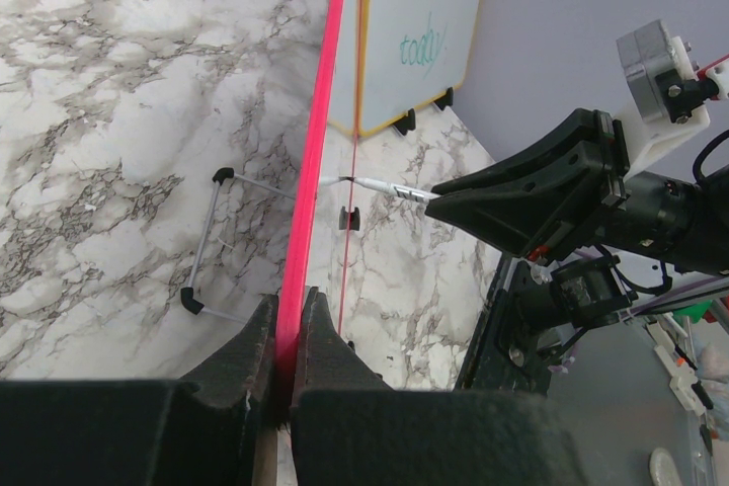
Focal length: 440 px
The lateral shift required before the jaws line up with the white marker at (399,191) is seventy-eight millimetres to the right.
To line the gripper up with the pink strip at (310,172), it needs to move seven millimetres to the right.
Moving straight along its axis, the tool tip reaches the level of the pink strip at (310,172) after twenty-two millimetres.
